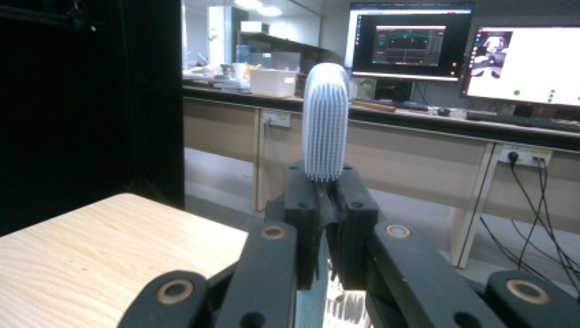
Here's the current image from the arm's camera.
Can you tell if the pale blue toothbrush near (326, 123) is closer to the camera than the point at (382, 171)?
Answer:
yes
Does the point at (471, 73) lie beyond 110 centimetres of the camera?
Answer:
yes
